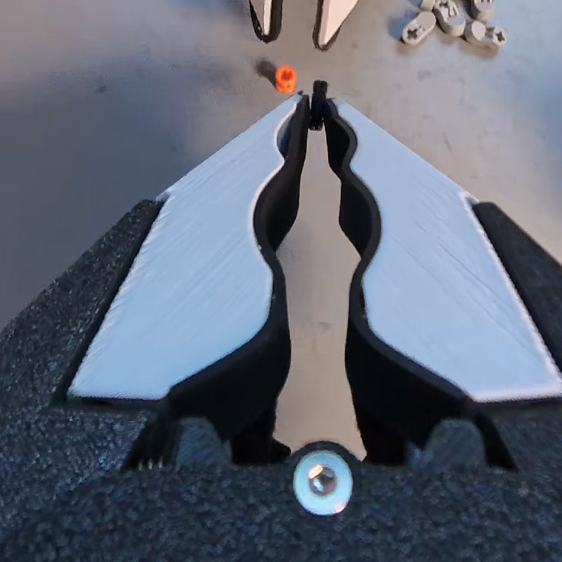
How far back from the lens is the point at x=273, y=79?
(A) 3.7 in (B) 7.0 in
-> B
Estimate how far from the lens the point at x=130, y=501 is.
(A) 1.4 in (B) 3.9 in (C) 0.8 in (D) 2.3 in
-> D
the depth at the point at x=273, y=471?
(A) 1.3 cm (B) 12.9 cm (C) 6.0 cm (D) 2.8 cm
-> C
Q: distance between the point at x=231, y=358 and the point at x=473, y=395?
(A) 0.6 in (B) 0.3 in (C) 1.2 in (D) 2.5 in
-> C
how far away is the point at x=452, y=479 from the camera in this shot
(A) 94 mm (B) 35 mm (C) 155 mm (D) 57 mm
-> D
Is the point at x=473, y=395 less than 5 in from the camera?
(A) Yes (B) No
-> A
